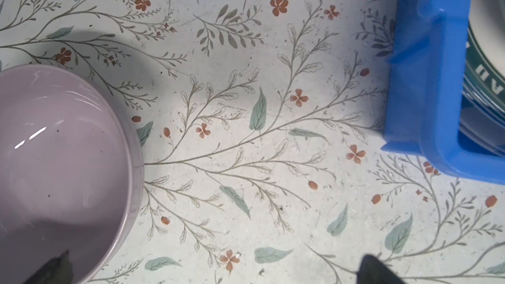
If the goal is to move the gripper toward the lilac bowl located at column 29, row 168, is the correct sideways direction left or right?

left

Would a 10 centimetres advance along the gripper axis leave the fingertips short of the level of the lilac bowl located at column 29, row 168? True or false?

true

